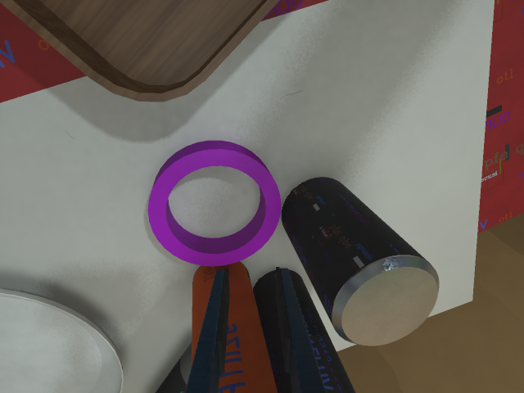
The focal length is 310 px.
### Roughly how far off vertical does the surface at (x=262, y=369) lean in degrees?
0

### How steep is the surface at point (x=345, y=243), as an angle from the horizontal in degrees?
90

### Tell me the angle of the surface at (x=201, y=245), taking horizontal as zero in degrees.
90

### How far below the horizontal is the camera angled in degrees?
62

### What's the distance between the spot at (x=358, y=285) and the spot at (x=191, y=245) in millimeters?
140

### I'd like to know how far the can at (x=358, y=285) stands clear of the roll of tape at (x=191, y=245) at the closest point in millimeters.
7

